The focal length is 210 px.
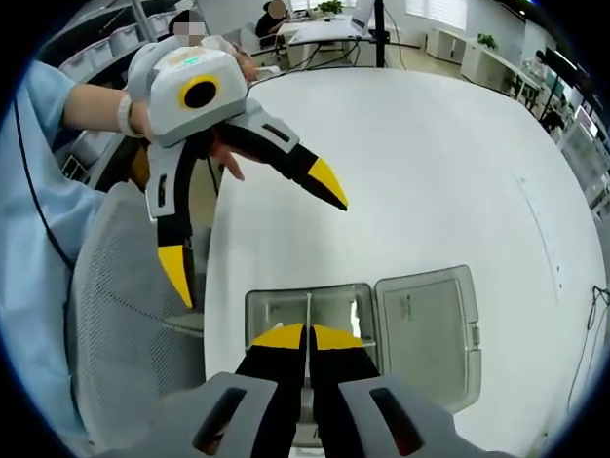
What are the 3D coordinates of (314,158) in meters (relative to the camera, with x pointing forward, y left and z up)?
(0.166, -0.008, 0.059)

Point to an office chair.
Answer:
(123, 318)

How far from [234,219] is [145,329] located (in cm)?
20.1

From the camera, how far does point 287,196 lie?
280 mm

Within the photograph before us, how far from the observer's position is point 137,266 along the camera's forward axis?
193mm

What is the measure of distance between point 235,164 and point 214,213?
0.119m

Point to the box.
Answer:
[273, 307]

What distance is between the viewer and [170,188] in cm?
12.6

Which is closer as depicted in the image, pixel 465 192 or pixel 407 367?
pixel 407 367

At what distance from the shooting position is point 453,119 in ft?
1.055

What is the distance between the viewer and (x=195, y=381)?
8.01 inches

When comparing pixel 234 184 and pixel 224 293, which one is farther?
pixel 234 184

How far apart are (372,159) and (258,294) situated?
24.7cm

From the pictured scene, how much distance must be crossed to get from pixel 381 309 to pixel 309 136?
0.292m

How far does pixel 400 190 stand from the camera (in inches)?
10.17

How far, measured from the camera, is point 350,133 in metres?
0.324

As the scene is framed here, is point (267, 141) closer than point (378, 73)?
Yes

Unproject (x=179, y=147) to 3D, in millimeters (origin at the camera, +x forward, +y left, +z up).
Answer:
(129, 97, 63)

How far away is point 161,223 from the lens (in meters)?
0.123
